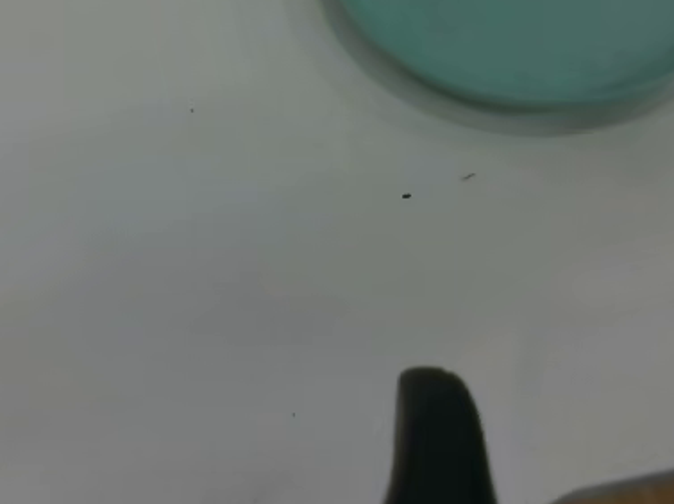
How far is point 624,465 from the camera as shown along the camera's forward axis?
428 millimetres

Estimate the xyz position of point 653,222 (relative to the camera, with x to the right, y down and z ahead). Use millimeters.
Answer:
(132, -13, 470)

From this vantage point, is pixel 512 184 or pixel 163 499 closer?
pixel 163 499

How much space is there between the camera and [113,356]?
445 mm

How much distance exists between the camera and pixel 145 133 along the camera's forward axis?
489 millimetres

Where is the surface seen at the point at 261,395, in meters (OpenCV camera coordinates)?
(-0.030, 0.057, 0.439)

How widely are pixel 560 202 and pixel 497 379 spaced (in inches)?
3.33

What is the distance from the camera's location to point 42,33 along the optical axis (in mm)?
511

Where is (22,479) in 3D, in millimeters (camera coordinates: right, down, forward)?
(-122, 88, 424)

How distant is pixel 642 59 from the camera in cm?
50.1

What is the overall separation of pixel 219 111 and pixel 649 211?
0.629 ft

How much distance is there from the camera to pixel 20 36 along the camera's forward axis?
510 mm

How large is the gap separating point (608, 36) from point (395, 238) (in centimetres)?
14.2

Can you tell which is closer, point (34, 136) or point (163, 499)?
point (163, 499)

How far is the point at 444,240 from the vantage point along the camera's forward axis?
46.7 centimetres

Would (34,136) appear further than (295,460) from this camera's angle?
Yes

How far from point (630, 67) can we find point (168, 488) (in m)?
0.273

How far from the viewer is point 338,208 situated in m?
0.473

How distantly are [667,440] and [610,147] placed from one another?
5.07 inches

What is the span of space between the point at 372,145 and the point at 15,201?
0.160 metres

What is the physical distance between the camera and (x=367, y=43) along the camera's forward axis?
1.662 ft
